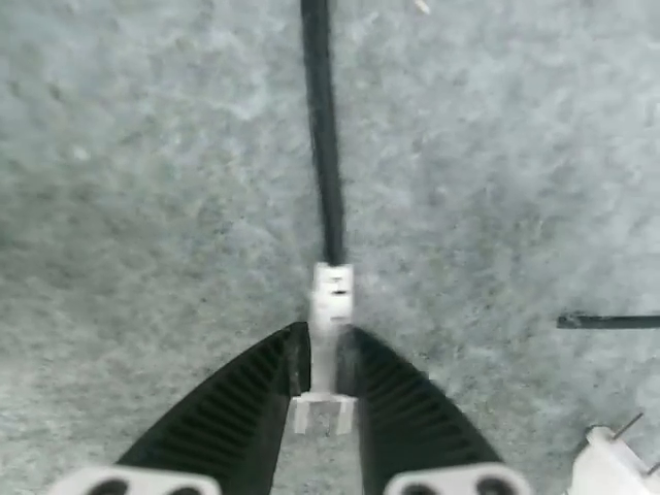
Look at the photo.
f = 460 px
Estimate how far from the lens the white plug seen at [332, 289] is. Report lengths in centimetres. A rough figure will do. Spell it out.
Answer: thirteen centimetres
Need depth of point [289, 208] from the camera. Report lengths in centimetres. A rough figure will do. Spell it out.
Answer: eleven centimetres
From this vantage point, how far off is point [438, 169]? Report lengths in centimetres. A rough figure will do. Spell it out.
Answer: eleven centimetres
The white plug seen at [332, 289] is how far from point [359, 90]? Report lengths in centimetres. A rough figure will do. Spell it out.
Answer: five centimetres
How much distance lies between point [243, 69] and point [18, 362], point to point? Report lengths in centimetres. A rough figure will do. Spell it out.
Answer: ten centimetres
